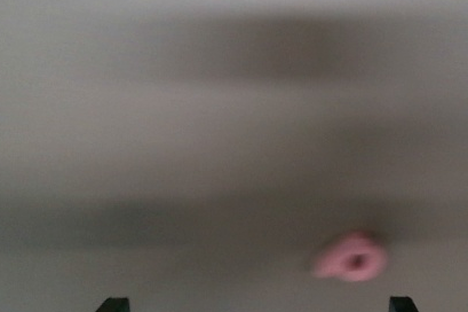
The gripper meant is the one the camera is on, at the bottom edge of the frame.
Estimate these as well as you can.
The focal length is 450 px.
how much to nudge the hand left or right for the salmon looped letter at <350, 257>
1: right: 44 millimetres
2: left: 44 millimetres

1

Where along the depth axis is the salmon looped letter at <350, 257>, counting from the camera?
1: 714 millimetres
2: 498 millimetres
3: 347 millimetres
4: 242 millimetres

4

